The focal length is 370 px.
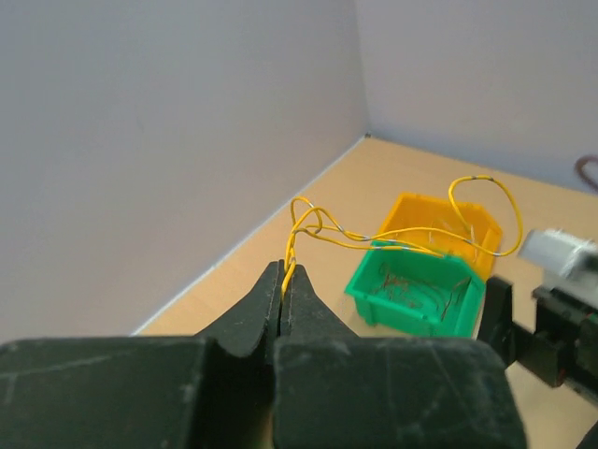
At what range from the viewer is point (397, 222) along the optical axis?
66.0cm

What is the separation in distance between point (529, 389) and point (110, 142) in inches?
26.45

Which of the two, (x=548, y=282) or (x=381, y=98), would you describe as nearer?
(x=548, y=282)

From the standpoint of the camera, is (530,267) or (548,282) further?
(530,267)

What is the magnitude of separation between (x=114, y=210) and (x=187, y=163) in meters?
0.144

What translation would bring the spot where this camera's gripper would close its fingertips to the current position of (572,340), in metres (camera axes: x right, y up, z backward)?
(0.225, -0.073, -0.143)

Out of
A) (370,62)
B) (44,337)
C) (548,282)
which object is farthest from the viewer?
(370,62)

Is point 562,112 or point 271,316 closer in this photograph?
point 271,316

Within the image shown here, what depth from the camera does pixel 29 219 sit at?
1.624 feet

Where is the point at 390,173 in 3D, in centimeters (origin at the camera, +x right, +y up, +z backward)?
(20.5, 13.0, -84.7)

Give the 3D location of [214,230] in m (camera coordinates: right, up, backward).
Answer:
(-0.176, -0.002, -0.739)

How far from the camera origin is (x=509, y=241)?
636 millimetres

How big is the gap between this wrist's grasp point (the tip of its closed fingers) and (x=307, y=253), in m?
0.585

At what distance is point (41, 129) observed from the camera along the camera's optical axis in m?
0.468

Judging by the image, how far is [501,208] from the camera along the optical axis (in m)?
0.694

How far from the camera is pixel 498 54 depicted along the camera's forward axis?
65.9cm

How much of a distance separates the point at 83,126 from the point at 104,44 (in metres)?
0.113

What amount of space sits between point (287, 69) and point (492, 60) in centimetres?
38.6

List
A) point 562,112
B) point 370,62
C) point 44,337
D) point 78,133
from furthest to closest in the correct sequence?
point 370,62
point 562,112
point 44,337
point 78,133

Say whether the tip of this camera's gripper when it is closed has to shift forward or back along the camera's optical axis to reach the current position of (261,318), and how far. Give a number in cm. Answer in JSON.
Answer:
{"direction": "back", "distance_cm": 6.2}

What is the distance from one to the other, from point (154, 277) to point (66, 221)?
0.193m

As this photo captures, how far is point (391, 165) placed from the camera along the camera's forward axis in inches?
34.21

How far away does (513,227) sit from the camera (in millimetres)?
655

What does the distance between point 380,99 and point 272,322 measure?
0.914 m

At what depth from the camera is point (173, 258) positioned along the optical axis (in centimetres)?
69.3

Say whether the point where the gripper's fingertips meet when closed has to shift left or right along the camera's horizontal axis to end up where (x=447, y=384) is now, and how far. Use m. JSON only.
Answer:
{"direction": "right", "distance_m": 0.018}

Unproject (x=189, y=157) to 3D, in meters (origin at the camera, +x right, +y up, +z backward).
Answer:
(-0.197, 0.126, -0.638)
